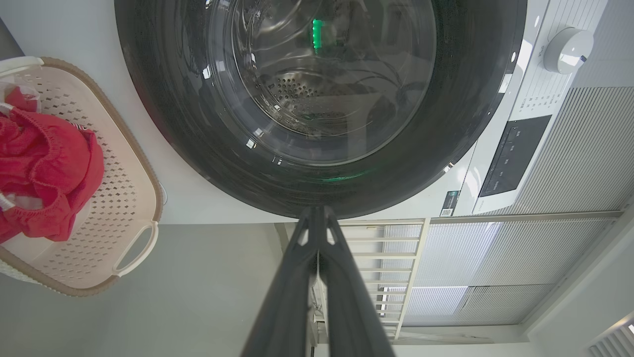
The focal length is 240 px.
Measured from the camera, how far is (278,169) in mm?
400

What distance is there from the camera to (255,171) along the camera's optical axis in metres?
0.392

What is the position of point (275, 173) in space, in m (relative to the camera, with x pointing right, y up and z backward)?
(-0.068, 0.000, -0.398)

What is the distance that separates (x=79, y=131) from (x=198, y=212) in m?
0.229

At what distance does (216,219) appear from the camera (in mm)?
490

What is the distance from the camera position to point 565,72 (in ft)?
0.963

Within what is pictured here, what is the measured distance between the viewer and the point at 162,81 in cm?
30.8

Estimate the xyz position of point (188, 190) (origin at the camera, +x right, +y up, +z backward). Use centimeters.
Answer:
(-24.0, -3.2, -44.8)

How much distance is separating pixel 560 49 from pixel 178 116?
0.508 meters

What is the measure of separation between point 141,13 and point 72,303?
50.7 cm

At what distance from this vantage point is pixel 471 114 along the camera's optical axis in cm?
30.2

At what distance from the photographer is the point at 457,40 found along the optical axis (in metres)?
0.268

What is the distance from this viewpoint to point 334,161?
40.2 cm

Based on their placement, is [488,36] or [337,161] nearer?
[488,36]

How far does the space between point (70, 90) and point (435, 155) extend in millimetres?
525

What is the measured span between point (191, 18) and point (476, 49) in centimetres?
33.7

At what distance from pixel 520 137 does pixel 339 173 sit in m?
0.288

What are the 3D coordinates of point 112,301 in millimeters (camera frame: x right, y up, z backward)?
(-440, -274, -495)

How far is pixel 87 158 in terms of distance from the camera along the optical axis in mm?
339
